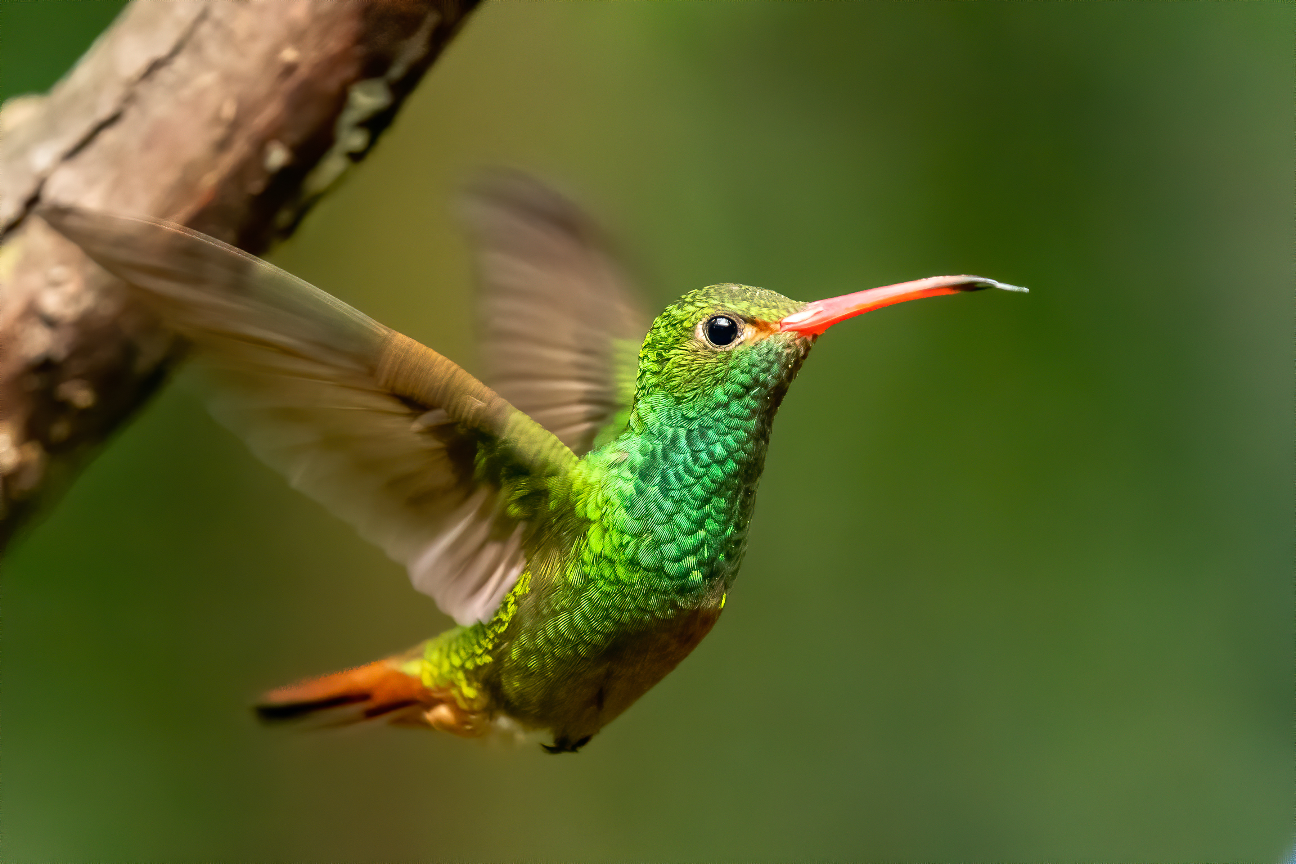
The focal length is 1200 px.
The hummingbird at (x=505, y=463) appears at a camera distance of 10.9 cm.
